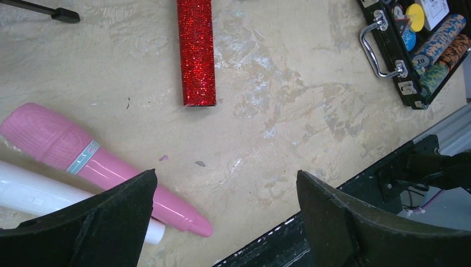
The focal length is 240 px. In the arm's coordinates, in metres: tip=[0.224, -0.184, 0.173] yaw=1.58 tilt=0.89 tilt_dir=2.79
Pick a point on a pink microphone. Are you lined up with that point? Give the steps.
Pink microphone: at (43, 133)
Spot straight below the gripper: (178, 151)
Offset right in the image ≈ -0.124 m
Offset up in the image ≈ 0.022 m
Image right, in the arm's axes = (cos(yaw), sin(yaw)) = (cos(1.58), sin(1.58)) = (-0.009, 1.000)
Image up, in the arm's axes = (-sin(yaw), cos(yaw)) = (-1.000, -0.009)
Move = offset right × image right + offset up × image up = -0.124 × (-0.009, 1.000) + 0.022 × (-1.000, -0.009) = (-0.021, -0.124) m
Target = tip + move = (0.224, -0.184) + (-0.021, -0.124) = (0.203, -0.308) m
Length of the move = √((-0.021)² + (-0.124)²) = 0.126 m
Lined up (within 0.02 m)? 0.126 ≥ 0.02, so no
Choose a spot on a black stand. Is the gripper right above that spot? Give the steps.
Black stand: at (61, 14)
Spot straight below the gripper: (178, 151)
Offset right in the image ≈ -0.115 m
Offset up in the image ≈ 0.135 m
Image right, in the arm's axes = (cos(yaw), sin(yaw)) = (cos(1.58), sin(1.58)) = (-0.009, 1.000)
Image up, in the arm's axes = (-sin(yaw), cos(yaw)) = (-1.000, -0.009)
Move = offset right × image right + offset up × image up = -0.115 × (-0.009, 1.000) + 0.135 × (-1.000, -0.009) = (-0.134, -0.116) m
Target = tip + move = (0.224, -0.184) + (-0.134, -0.116) = (0.090, -0.300) m
Length of the move = √((-0.134)² + (-0.116)²) = 0.177 m
Lined up (within 0.02 m)? 0.177 ≥ 0.02, so no
